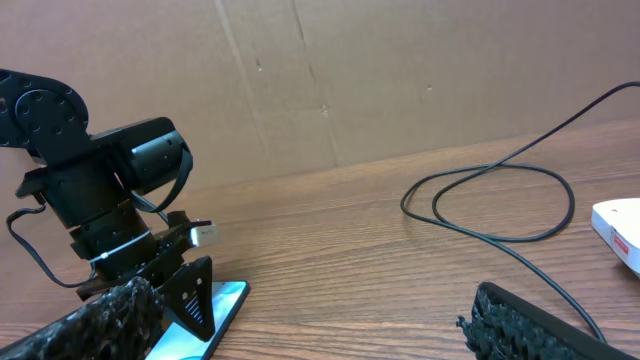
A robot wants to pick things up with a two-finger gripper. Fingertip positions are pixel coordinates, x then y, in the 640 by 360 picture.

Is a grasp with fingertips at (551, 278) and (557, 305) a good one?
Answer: No

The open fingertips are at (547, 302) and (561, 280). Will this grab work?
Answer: Yes

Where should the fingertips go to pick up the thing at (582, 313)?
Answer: [[531, 288], [560, 279]]

